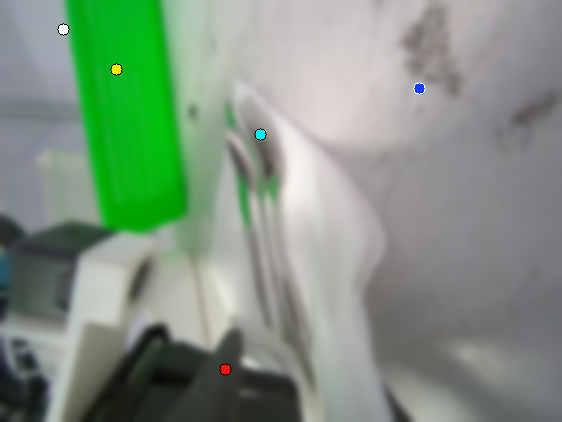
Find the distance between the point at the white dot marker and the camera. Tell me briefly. It's roughly 0.460 meters from the lens.
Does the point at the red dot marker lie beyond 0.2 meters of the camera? nope
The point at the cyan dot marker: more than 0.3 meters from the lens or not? nope
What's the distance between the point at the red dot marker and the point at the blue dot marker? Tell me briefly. Around 0.103 meters.
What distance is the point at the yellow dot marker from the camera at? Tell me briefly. 0.278 meters or so.
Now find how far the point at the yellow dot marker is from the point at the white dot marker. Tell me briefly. Just about 0.343 meters.
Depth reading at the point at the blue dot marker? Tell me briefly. I'd estimate 0.075 meters.
